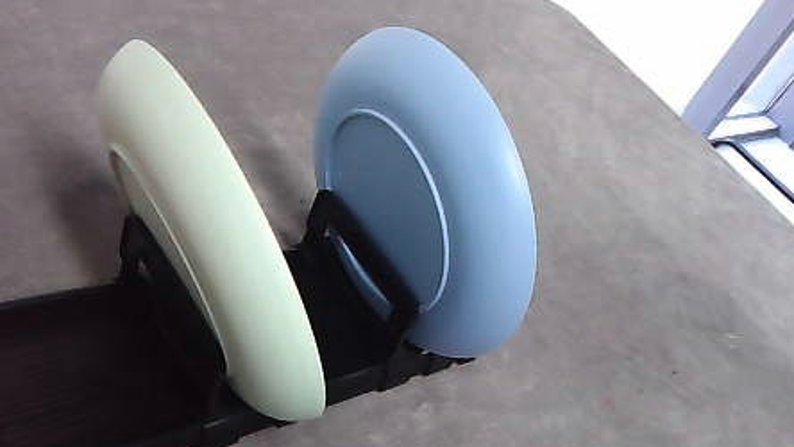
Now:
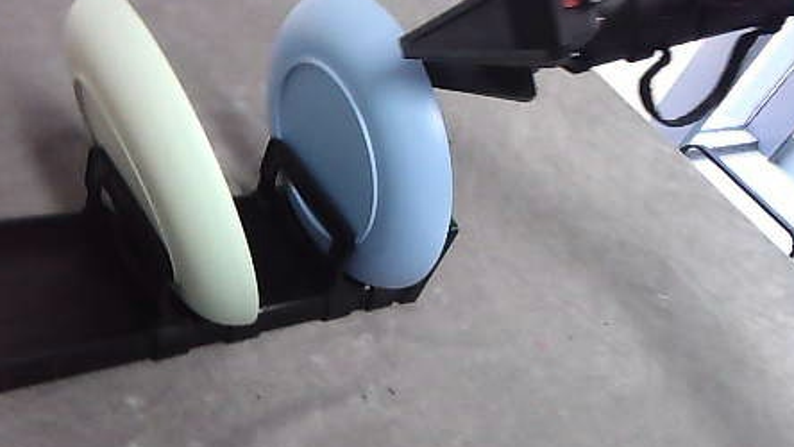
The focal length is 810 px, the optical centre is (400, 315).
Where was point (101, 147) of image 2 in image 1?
[139, 218]
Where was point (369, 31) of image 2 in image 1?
[439, 84]
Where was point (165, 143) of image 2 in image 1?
[226, 244]
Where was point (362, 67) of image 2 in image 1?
[431, 123]
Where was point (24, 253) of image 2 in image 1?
[52, 333]
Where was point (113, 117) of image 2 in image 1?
[163, 208]
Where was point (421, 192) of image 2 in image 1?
[502, 266]
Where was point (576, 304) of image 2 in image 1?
[643, 351]
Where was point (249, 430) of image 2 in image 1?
out of view
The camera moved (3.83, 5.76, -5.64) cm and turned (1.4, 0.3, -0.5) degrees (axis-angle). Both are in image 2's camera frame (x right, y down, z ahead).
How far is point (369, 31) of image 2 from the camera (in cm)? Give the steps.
Same point in image 1: (439, 84)
Lens distortion: small
With the camera's turn undone = (439, 84) rotated by (-1.4, -0.3, 0.5) degrees = (436, 106)
Parallax in y = 106 - 31 = 75 px
Pixels from centre = 106 - 315 = -209 px
Depth = (focal length * move down - pixels from centre * move ahead) / parallax = (810 * 5.76 - (-209) * (-5.64)) / 75 = (4665.6 - 1178.76) / 75 = 3486.84 / 75 = 46.5 cm
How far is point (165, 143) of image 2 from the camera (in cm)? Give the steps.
Same point in image 1: (226, 244)
Lens distortion: small
With the camera's turn undone = (226, 244) rotated by (-1.4, -0.3, 0.5) degrees = (222, 262)
Parallax in y = 262 - 143 = 119 px
Pixels from centre = 262 - 315 = -53 px
Depth = (focal length * move down - pixels from centre * move ahead) / parallax = (810 * 5.76 - (-53) * (-5.64)) / 119 = (4665.6 - 298.92) / 119 = 4366.68 / 119 = 36.7 cm
